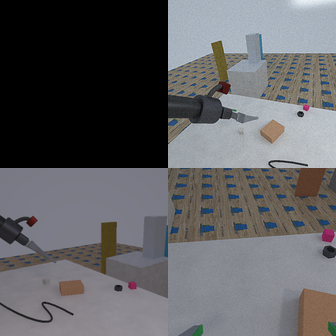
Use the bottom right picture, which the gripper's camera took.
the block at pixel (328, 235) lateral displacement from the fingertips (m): right by 0.147
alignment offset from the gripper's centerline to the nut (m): right by 0.135 / up by 0.049
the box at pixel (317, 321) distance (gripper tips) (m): 0.109
